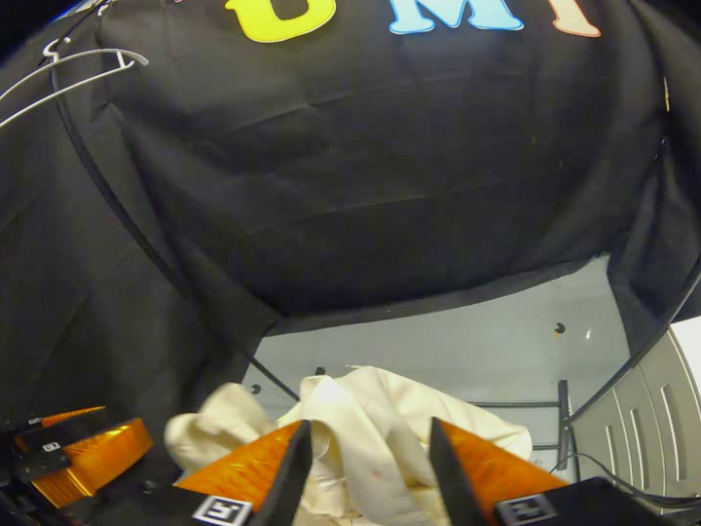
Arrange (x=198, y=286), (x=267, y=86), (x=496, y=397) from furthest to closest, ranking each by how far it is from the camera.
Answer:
(x=198, y=286) → (x=496, y=397) → (x=267, y=86)

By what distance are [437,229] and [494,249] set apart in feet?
0.812

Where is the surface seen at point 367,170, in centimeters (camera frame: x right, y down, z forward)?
(4.5, -30.0, 85.6)

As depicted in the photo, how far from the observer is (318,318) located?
1308mm

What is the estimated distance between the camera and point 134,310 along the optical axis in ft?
2.907

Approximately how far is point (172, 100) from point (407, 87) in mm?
646

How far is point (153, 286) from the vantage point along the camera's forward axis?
967mm

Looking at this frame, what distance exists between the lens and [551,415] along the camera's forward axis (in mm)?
728

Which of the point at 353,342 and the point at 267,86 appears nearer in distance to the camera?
the point at 267,86

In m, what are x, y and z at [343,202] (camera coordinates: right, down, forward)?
(-0.024, -0.212, 0.937)

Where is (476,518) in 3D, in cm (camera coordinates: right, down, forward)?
(3.4, 7.9, 5.2)

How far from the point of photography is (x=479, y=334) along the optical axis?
1.065 meters

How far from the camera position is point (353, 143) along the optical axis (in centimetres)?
79.9

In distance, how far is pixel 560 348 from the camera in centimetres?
90.0

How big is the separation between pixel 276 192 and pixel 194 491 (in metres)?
0.927

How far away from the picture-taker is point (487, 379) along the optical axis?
92.2 centimetres

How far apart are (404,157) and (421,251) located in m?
0.397

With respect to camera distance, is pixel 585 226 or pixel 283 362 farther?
pixel 283 362

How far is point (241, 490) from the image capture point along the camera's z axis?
0.071 m

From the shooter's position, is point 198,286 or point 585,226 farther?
point 198,286

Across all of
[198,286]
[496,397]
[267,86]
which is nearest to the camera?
[267,86]

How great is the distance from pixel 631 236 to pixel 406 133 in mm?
942
